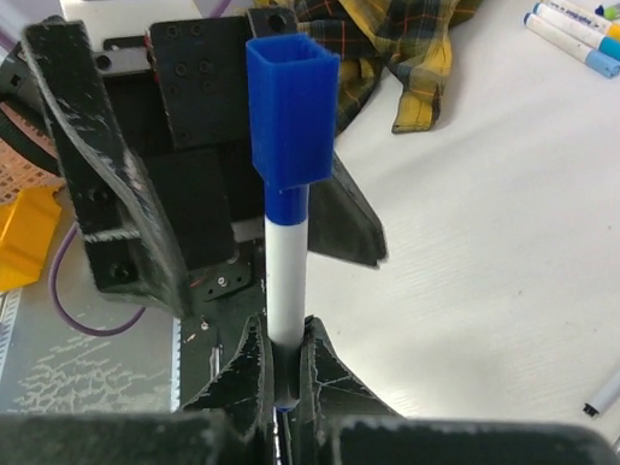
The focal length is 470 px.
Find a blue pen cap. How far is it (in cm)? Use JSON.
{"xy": [291, 70], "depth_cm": 8.4}
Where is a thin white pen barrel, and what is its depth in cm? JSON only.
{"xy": [562, 40], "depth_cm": 44.2}
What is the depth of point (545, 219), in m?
0.38
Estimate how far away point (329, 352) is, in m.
0.11
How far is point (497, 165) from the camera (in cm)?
42.8
